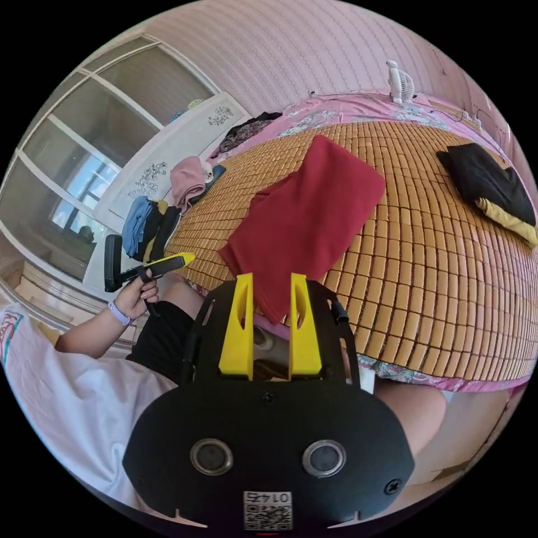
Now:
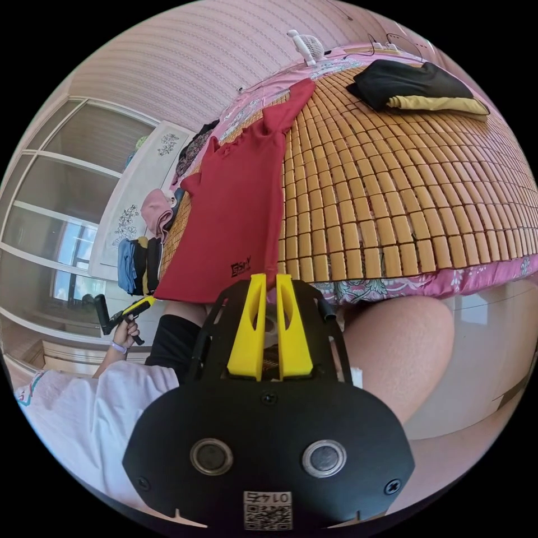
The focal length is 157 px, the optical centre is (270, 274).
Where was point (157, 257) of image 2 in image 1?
[171, 227]
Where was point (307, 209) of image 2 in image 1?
[381, 277]
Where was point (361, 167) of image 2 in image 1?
[440, 259]
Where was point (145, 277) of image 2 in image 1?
[151, 244]
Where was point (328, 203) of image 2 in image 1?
[402, 282]
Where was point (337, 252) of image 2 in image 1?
[394, 336]
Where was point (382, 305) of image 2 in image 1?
[405, 386]
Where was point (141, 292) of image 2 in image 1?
[141, 259]
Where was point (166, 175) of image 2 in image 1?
[207, 146]
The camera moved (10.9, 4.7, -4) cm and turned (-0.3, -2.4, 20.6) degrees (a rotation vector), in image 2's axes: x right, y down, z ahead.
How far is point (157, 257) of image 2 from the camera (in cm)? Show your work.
Match in image 1: (171, 227)
Lens distortion: too large to triangulate
Depth ~ 79.0 cm
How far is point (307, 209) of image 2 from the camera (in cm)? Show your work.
Match in image 1: (381, 277)
Lens distortion: too large to triangulate
Depth ~ 24.2 cm
